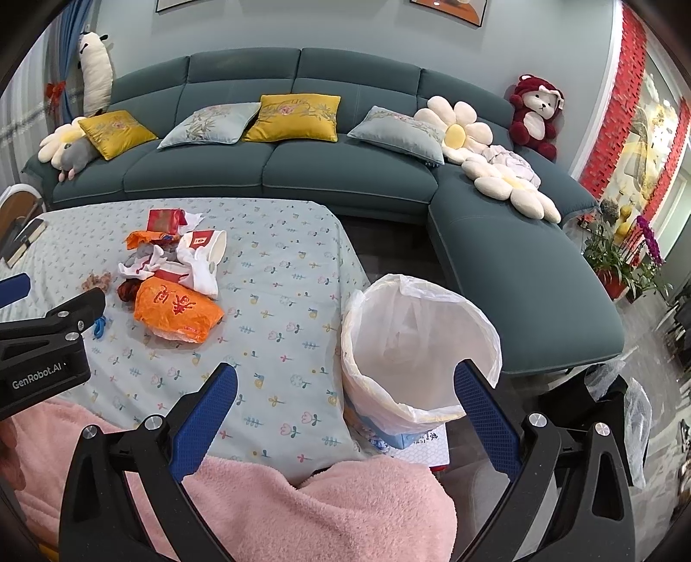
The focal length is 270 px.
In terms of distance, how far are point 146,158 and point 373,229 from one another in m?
1.222

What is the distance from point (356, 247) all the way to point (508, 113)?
4.673ft

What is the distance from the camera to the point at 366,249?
124.9 centimetres

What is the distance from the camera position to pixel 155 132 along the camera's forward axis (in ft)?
3.635

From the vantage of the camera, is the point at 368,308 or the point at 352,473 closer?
the point at 352,473

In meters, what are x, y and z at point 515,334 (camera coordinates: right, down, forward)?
(0.401, 0.104, 0.545)

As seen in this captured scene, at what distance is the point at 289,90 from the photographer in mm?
1160

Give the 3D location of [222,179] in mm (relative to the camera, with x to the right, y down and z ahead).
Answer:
(-489, -434, 904)

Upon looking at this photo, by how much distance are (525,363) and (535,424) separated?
0.616 m

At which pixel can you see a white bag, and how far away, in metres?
(417, 350), 0.537 metres

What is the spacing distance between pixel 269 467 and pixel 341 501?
0.093 meters

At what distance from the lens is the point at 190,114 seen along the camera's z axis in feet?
3.646

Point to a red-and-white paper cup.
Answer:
[203, 244]

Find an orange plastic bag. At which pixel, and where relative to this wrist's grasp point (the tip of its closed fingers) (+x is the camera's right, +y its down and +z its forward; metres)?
[175,311], offset (-0.242, -0.007, 0.191)

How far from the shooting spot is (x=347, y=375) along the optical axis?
341 millimetres

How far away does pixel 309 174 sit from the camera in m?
0.940

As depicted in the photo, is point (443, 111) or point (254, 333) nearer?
point (254, 333)

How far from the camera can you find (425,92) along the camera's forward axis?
1228 mm

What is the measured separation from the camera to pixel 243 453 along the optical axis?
0.254 metres

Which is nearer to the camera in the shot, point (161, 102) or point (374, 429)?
point (374, 429)
